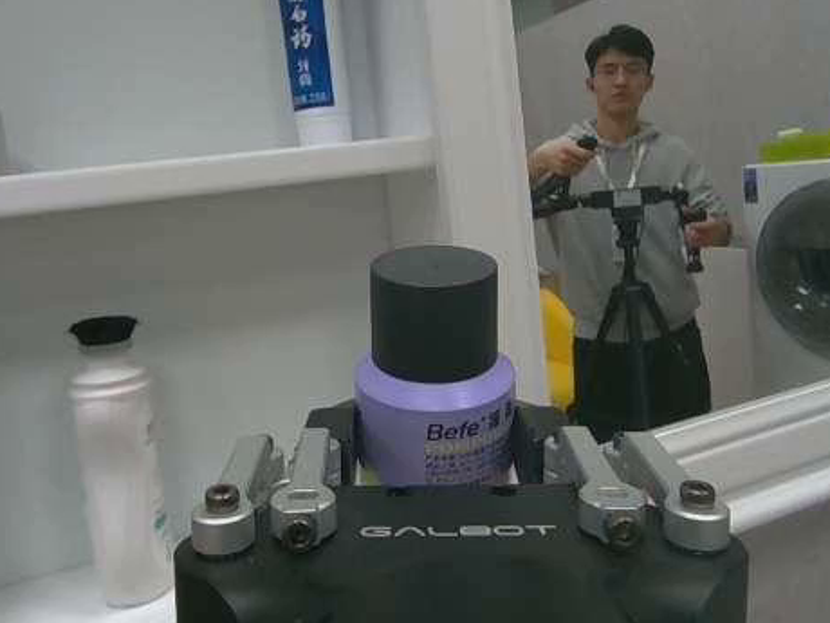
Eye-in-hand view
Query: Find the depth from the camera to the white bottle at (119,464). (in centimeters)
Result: 34.5
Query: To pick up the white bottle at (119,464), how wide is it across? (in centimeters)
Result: 3.6
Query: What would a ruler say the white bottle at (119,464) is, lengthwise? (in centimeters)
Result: 14.5
